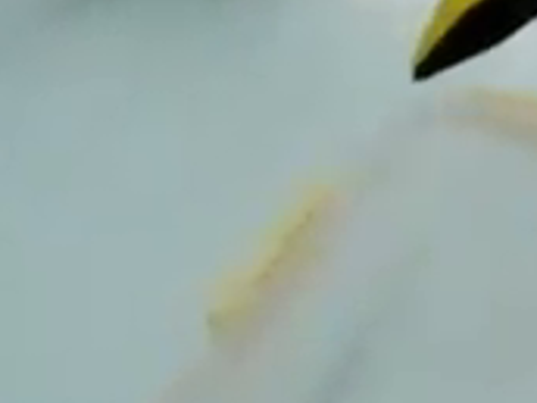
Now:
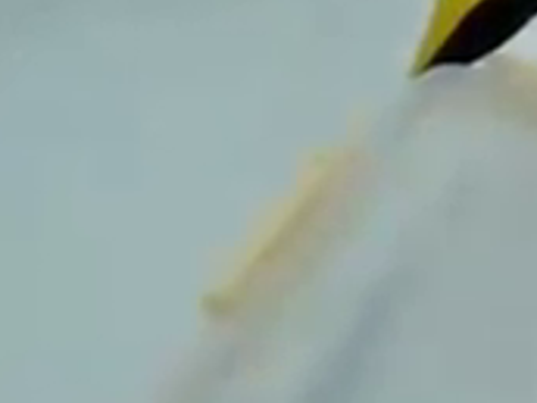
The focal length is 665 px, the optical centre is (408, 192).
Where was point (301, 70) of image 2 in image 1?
[69, 272]
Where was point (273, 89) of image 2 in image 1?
[32, 299]
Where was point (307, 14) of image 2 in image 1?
[116, 168]
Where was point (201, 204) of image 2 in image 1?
out of view
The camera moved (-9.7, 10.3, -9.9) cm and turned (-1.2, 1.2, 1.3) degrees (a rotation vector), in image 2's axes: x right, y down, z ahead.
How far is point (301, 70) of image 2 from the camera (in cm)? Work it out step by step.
Match in image 1: (69, 272)
Lens distortion: too large to triangulate
Depth ≈ 36.6 cm
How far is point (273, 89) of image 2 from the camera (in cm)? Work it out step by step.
Match in image 1: (32, 299)
Lens distortion: too large to triangulate
Depth ≈ 35.4 cm
